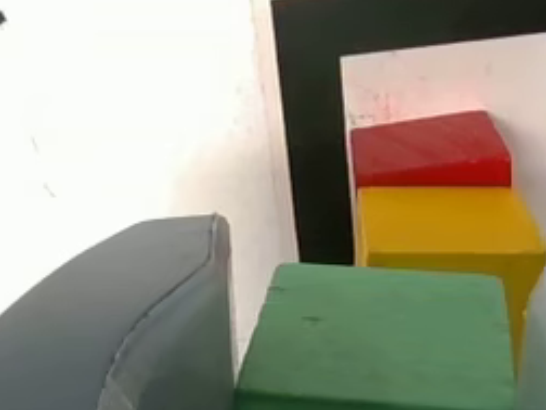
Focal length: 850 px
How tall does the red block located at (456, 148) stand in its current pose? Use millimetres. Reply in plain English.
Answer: It's 38 millimetres tall.
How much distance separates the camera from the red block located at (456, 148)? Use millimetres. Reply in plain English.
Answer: 226 millimetres, roughly.
